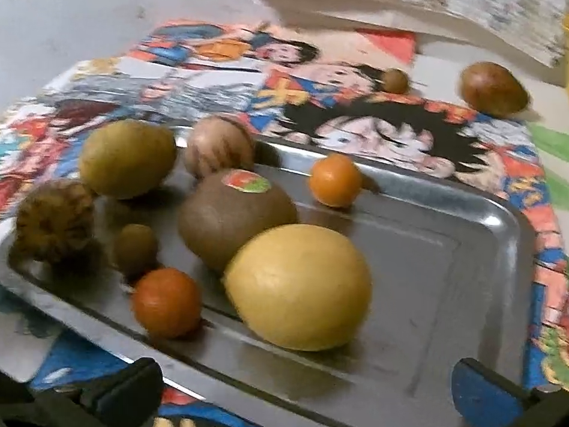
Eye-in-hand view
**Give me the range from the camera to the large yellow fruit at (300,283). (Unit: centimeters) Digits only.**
18.0

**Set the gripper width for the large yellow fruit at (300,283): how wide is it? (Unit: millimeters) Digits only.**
64

